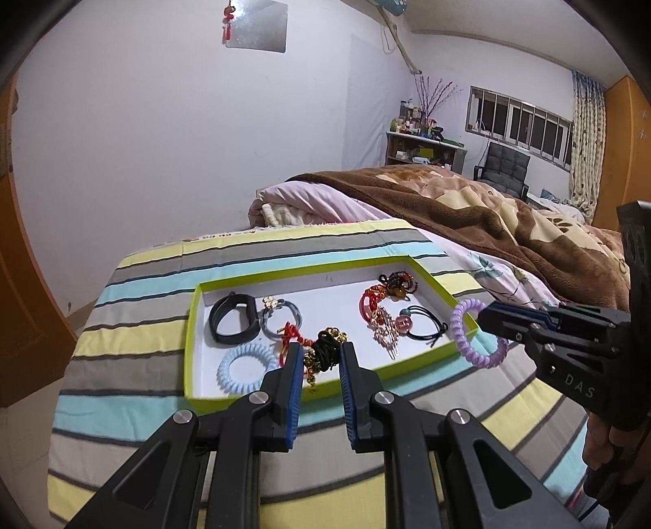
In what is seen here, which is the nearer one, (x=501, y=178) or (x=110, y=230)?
(x=110, y=230)

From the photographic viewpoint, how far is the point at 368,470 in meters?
0.146

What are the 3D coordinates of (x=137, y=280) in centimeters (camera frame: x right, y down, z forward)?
(-28.5, -0.6, 30.9)

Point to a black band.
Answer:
(234, 324)

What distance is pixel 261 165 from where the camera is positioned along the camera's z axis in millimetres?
1317

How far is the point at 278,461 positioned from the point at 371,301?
0.641ft

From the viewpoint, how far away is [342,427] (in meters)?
0.176

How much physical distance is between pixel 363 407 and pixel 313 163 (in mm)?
1765

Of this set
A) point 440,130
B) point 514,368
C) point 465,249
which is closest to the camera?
point 514,368

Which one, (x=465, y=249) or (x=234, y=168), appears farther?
(x=234, y=168)

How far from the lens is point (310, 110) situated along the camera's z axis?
4.422 feet

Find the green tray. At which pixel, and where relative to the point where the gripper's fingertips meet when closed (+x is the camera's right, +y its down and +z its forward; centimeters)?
(325, 390), offset (0.2, 4.8, 5.3)

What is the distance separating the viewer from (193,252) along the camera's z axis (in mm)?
378

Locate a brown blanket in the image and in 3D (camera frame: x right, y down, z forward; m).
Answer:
(488, 216), at (0.509, -0.209, 0.625)

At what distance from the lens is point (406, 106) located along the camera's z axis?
204.2 centimetres

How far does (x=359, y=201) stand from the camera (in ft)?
2.147

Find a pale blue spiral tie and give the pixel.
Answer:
(244, 368)

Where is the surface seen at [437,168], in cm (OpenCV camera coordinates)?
(75.6, -76.8, 140.4)

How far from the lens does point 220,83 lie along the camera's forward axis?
34.09 inches

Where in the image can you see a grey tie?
[281, 320]

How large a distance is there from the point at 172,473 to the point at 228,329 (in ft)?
0.728

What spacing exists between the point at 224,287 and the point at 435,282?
0.832ft

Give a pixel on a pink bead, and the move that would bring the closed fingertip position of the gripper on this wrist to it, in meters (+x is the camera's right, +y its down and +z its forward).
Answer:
(403, 324), offset (0.087, 0.009, 0.129)
